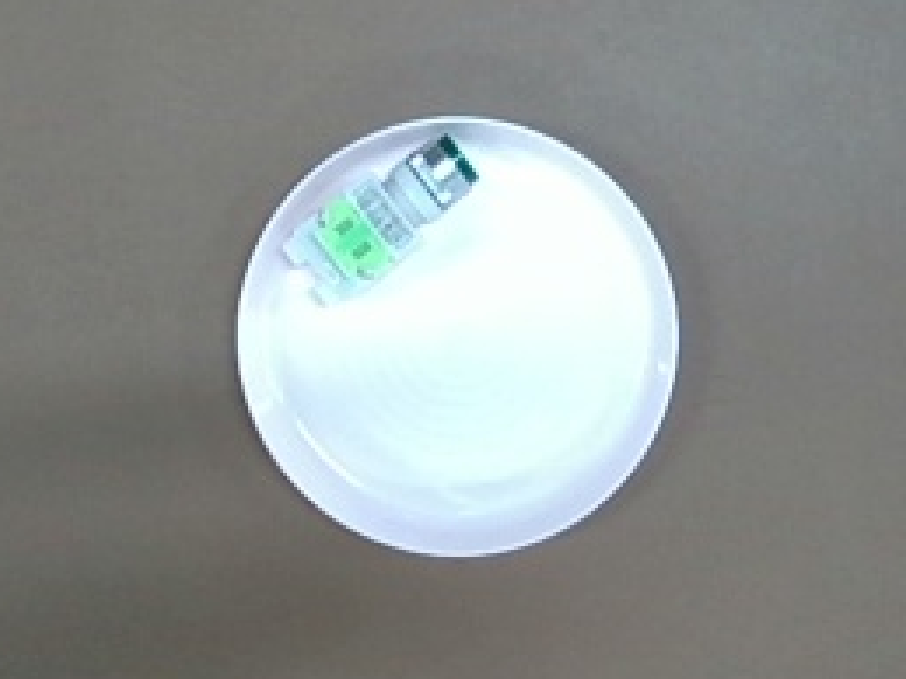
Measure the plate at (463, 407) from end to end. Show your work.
Real size ≈ 18.5 cm
Edge pixels: (458, 117), (458, 554)
Apparent size = 554 - 117 = 437 px
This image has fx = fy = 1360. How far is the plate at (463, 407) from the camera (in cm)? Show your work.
Distance = focal length × real size / apparent size = 1360 × 18.5 / 437 = 57.6 cm
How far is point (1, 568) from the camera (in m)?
0.60
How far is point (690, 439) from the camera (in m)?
0.59
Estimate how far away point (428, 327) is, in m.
0.58
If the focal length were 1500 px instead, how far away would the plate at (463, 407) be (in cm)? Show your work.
Distance = focal length × real size / apparent size = 1500 × 18.5 / 437 = 63.5 cm
